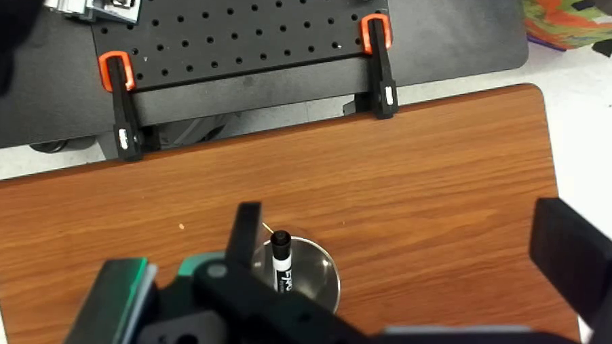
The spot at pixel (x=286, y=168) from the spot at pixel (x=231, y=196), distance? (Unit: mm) About 65 millimeters
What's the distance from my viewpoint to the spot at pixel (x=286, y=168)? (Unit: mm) About 525 millimeters
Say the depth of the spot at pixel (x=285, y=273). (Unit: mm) About 505 millimeters
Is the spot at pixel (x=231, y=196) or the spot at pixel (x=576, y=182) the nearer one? The spot at pixel (x=231, y=196)
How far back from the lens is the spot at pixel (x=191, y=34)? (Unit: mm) About 514 millimeters
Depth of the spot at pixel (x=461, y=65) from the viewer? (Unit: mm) About 553 millimeters
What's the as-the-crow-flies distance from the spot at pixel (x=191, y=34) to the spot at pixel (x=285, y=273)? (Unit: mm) About 264 millimeters
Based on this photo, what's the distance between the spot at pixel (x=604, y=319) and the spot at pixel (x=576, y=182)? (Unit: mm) About 1470 millimeters
